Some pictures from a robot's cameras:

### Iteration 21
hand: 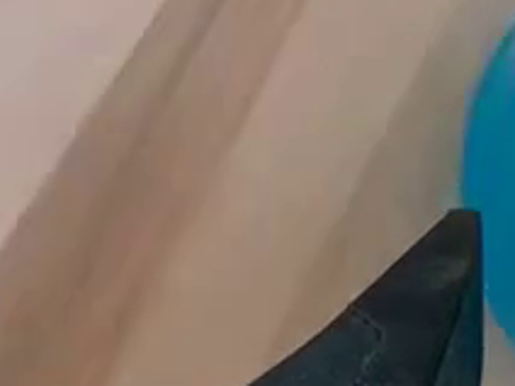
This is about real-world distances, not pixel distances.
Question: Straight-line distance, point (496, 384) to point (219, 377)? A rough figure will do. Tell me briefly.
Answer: Roughly 6 centimeters.

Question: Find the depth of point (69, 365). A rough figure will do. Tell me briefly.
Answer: About 15 centimeters from the camera.


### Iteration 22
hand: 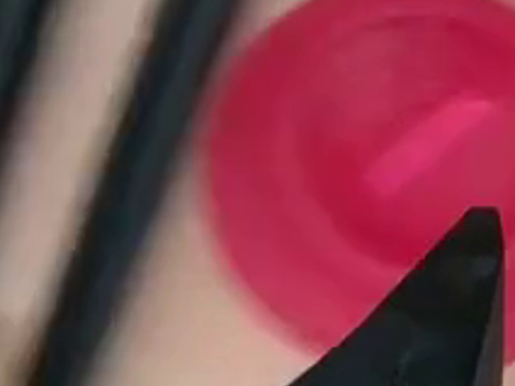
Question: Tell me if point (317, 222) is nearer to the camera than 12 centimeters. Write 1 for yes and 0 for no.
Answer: 0

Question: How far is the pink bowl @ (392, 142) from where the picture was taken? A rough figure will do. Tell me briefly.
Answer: I'd say 26 centimeters.

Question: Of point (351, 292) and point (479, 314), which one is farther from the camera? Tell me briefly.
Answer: Point (351, 292) is the farther one.


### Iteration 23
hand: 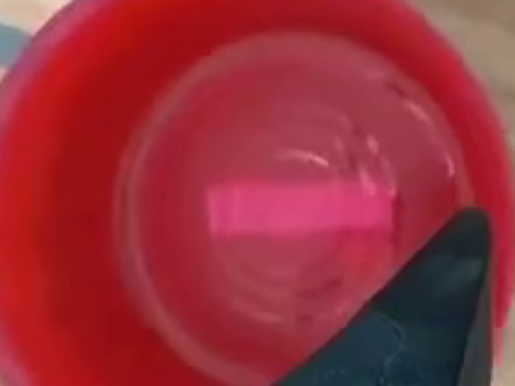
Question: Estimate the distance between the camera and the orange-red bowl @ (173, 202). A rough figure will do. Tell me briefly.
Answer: 21 centimeters, roughly.

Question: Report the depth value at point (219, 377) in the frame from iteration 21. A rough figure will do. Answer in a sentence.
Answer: Point (219, 377) in the frame from iteration 21 sits about 16 centimeters away.

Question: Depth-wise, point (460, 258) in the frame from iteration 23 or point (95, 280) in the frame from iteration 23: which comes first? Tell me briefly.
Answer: Pretty sure it's point (460, 258) in the frame from iteration 23.

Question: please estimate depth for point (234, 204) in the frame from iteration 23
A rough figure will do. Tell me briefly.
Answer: I'd estimate 20 centimeters.

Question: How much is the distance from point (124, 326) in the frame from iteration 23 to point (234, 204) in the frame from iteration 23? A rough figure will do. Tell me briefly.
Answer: It's about 4 centimeters.

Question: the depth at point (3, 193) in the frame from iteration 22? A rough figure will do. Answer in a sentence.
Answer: Point (3, 193) in the frame from iteration 22 sits about 31 centimeters away.

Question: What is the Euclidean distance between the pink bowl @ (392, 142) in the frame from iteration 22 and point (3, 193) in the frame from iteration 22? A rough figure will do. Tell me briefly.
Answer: About 14 centimeters.

